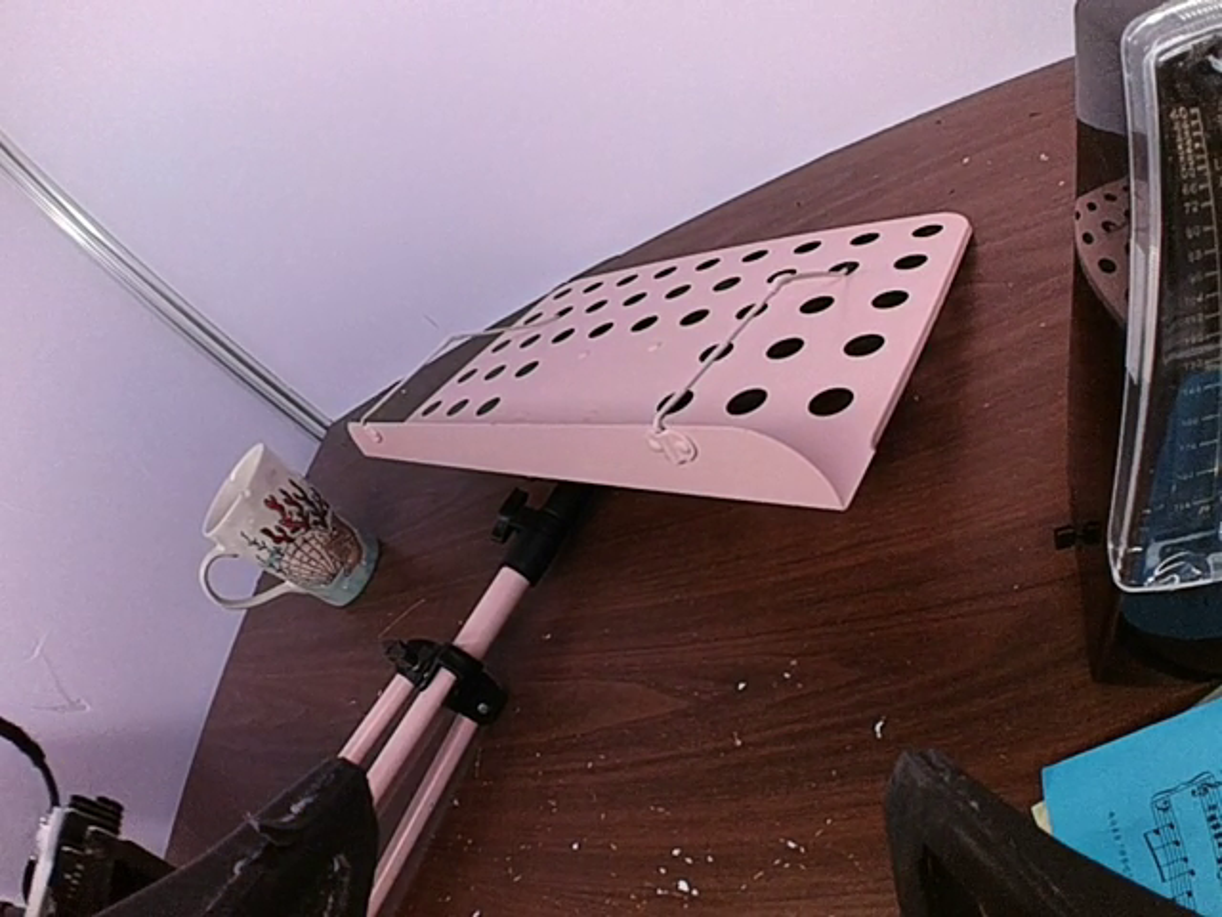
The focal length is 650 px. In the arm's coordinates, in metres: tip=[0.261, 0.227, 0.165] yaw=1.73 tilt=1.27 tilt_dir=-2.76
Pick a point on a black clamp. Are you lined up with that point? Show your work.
Black clamp: pixel (478, 698)
Where the gripper would land, going straight down: (893, 865)
Error right in the picture ≈ -0.196 m
Error up in the picture ≈ 0.116 m
Picture right, in the arm's axes = (cos(yaw), sin(yaw)) = (cos(1.73), sin(1.73)) = (-0.159, 0.987)
Picture up, in the arm's axes = (-sin(yaw), cos(yaw)) = (-0.987, -0.159)
Move = error right · picture right + error up · picture up = -0.196 · (-0.159, 0.987) + 0.116 · (-0.987, -0.159) = (-0.083, -0.212) m
New position = tip + move = (0.261, 0.227) + (-0.083, -0.212) = (0.178, 0.015) m
Distance to move = √((-0.083)² + (-0.212)²) = 0.228 m
Lined up (within 0.02 m)? 0.228 ≥ 0.02, so no
